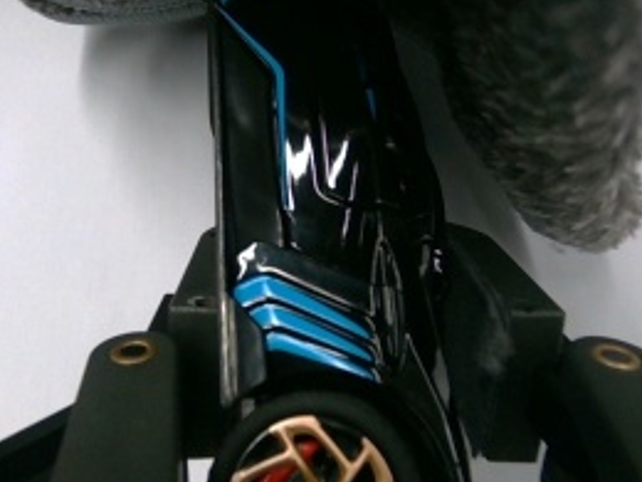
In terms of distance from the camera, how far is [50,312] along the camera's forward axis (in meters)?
0.135

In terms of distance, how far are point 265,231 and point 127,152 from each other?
96 mm

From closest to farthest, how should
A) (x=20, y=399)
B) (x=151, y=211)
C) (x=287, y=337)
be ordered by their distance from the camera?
1. (x=287, y=337)
2. (x=20, y=399)
3. (x=151, y=211)

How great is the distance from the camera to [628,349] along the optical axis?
0.232 ft

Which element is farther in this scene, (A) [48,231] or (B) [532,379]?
(A) [48,231]

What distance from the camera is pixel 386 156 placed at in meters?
0.082

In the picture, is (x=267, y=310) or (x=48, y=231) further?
(x=48, y=231)

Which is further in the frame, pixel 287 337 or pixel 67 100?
pixel 67 100

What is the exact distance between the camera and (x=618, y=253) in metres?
0.145

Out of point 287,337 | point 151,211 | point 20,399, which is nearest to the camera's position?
point 287,337

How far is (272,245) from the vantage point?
0.076 meters

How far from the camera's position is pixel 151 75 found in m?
0.166

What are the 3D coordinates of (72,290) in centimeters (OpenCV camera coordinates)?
(-6.6, 1.3, 13.8)

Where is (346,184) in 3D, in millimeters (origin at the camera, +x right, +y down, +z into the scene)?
(4, -8, 79)

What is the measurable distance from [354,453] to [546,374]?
2.8cm

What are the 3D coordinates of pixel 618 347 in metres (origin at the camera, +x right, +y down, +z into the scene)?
(0.038, 0.014, 0.071)

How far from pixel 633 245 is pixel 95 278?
0.142m

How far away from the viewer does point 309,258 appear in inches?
2.96

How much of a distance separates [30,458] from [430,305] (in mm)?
56

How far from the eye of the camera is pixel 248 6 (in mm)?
85

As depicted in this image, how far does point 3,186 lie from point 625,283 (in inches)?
6.77

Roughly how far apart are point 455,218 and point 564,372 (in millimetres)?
81

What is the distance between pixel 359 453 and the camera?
2.55 inches
